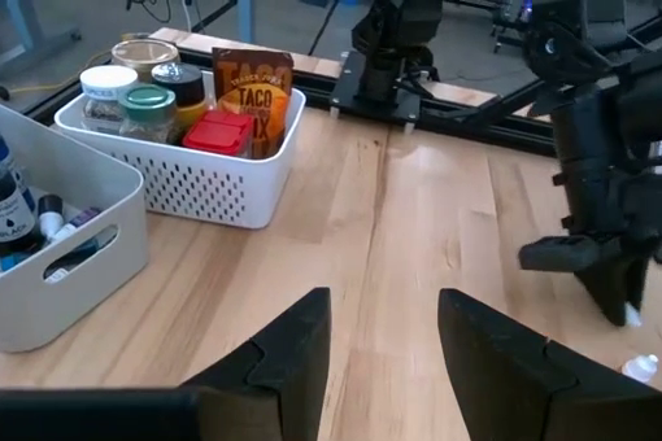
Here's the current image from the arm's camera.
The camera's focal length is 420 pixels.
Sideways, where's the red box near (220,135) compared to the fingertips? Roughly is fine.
I'd say 12 cm to the left.

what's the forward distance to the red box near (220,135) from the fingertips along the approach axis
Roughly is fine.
Around 27 cm forward.

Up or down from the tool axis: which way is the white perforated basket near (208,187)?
Move down.

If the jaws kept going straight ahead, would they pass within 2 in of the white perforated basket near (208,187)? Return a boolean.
false

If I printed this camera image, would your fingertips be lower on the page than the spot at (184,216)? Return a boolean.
True.

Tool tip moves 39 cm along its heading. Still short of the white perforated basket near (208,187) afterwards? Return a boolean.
false

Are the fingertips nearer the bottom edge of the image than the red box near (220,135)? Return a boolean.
True.

